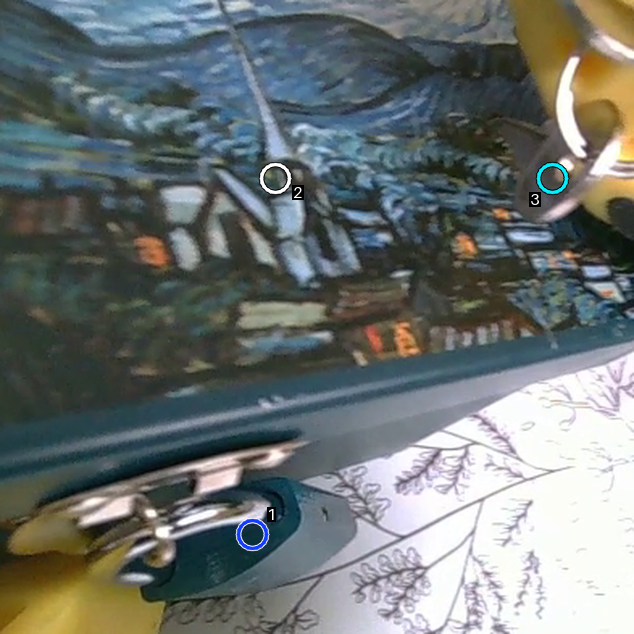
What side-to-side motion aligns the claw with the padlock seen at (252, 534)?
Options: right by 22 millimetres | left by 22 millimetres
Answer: left by 22 millimetres
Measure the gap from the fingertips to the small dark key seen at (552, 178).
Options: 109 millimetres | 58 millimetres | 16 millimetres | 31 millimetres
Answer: 58 millimetres
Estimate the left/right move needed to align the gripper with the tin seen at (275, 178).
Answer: left by 13 millimetres
